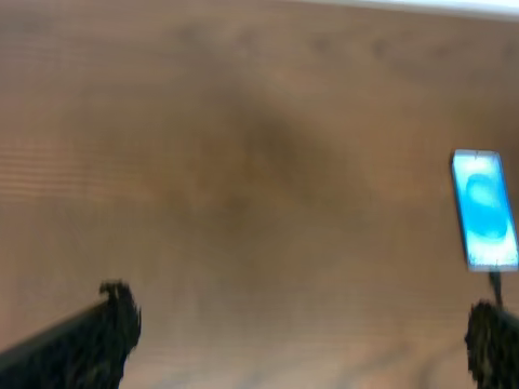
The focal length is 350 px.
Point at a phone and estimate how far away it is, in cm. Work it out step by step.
Location: (487, 222)
Edges: (472, 150), (496, 270)
Size in pixels = sqrt((496 - 472)^2 + (270 - 150)^2) = 122 px
Physical size: about 17.2 cm
Distance from the camera = focal length * physical size / size in pixels = 350 * 17.2 / 122 = 49.3 cm
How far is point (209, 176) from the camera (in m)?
0.435
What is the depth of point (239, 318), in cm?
38.6
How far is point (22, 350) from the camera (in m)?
0.064
